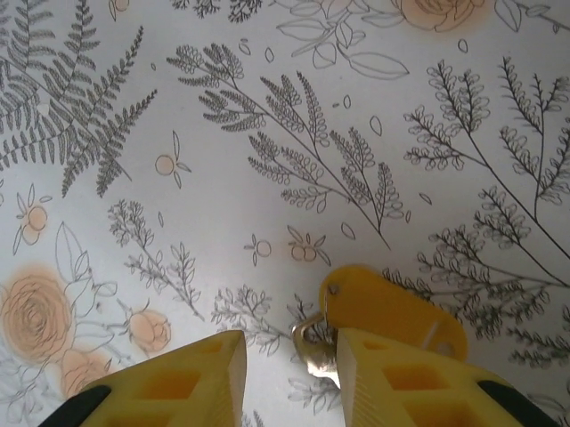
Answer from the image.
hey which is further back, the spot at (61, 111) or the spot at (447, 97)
the spot at (61, 111)

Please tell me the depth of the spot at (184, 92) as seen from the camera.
~0.136 m

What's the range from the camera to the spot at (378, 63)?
~0.118 m

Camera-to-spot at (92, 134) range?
~0.146 m

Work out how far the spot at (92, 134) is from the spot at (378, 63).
~0.119 m

